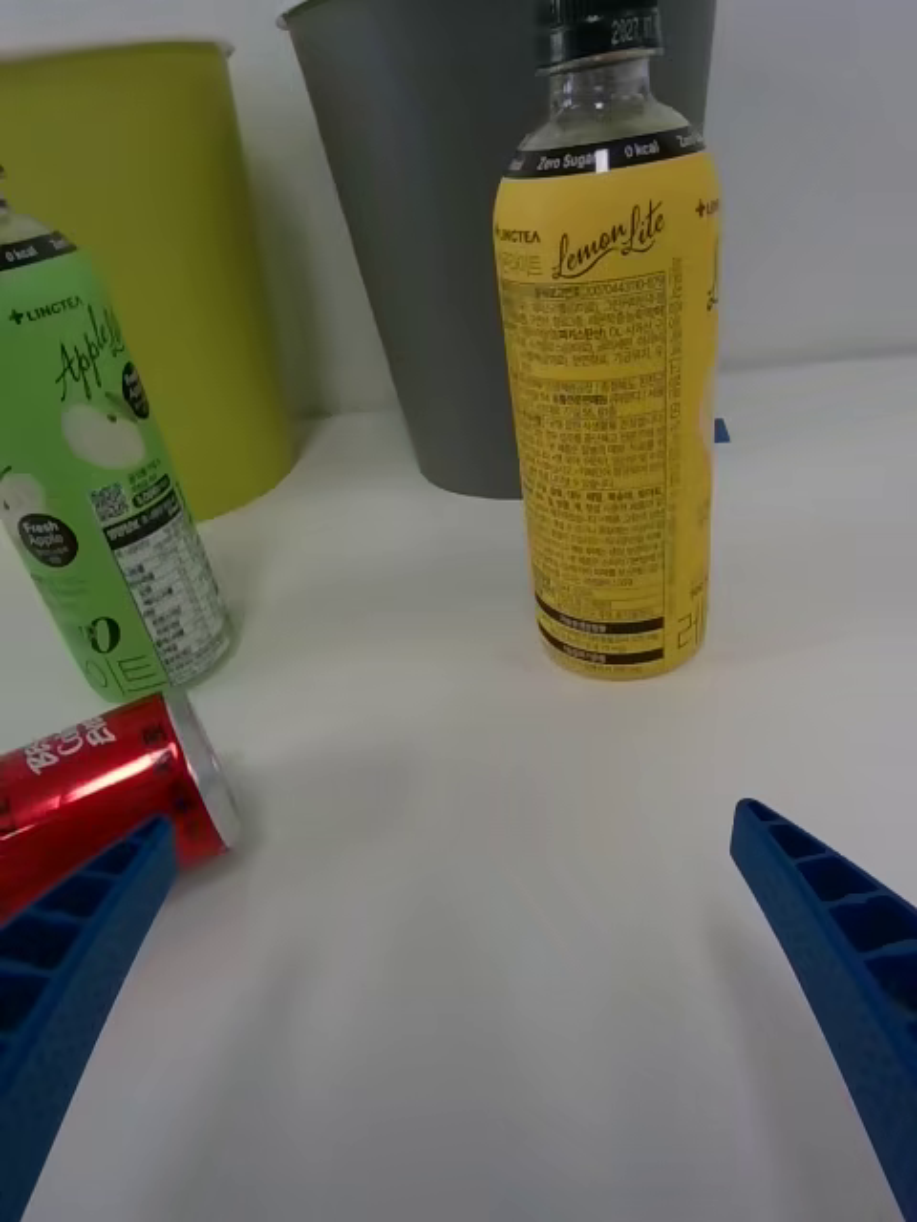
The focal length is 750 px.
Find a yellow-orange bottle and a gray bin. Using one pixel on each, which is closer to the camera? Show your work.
Yellow-orange bottle: pixel (610, 239), depth ~ 18.9 cm
Gray bin: pixel (419, 128), depth ~ 30.8 cm
Compare the depths: 18.9 < 30.8
Answer: yellow-orange bottle
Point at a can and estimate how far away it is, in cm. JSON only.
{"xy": [62, 804], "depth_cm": 19.8}
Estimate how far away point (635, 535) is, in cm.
23.6
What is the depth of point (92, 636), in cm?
28.3
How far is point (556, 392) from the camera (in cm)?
21.7
